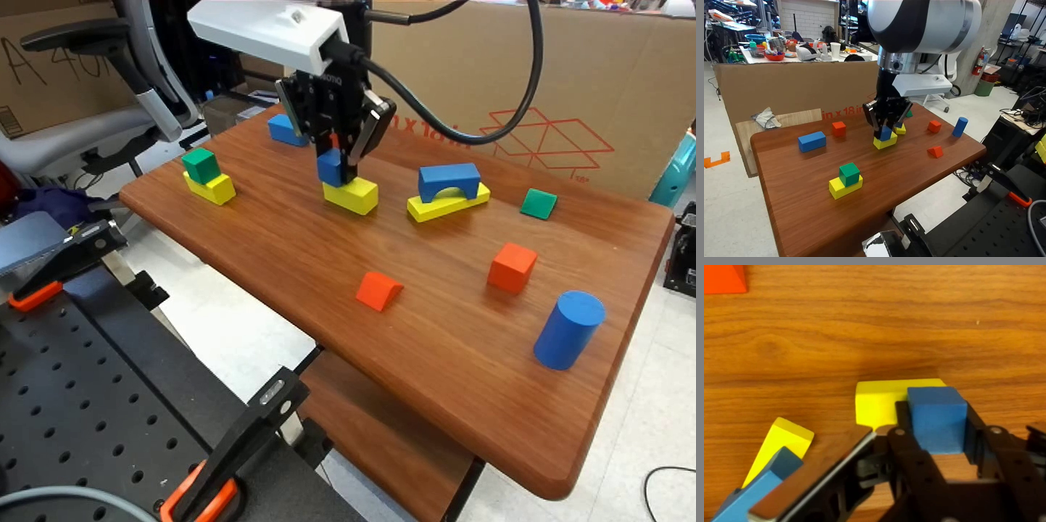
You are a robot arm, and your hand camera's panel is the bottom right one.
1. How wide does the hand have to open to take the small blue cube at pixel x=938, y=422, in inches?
1.1 inches.
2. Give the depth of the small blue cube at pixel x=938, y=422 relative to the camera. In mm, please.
143 millimeters.
